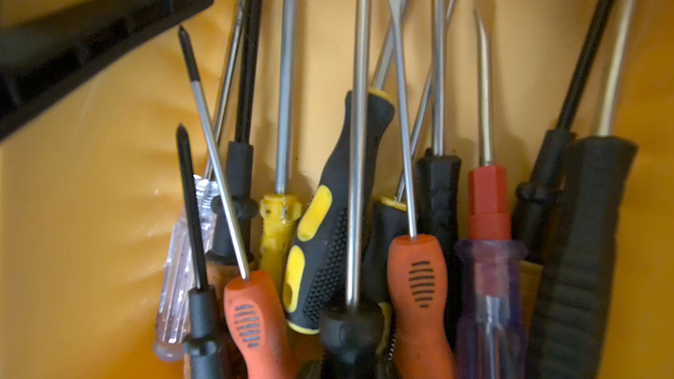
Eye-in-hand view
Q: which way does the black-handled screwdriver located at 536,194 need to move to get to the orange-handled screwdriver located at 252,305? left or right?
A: left
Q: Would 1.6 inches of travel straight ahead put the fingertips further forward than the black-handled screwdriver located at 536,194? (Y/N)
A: Y
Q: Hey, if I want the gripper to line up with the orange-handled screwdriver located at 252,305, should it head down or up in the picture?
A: up
